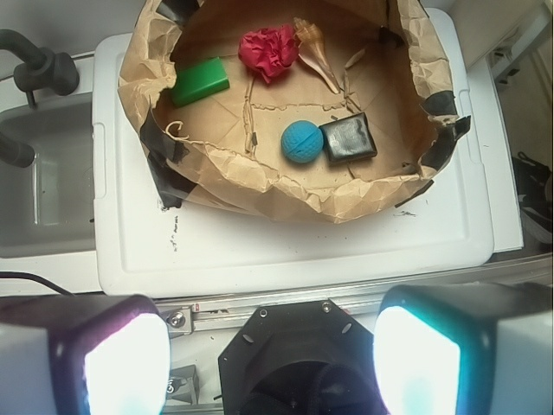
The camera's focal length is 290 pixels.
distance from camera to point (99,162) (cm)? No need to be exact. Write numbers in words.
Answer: Thirty centimetres.
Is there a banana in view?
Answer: No, there isn't one.
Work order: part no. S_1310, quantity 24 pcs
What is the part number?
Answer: The part number is S_1310.
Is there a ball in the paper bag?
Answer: Yes, there is.
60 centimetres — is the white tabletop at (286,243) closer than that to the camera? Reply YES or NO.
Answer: YES.
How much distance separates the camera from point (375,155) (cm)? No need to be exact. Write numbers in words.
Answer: Twenty-seven centimetres.
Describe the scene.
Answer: An open brown paper bag patched with black tape sits on a white surface next to a grey sink, holding several small objects of different colors. The gripper's two glowing fingers and a dark mount are visible along the bottom edge.
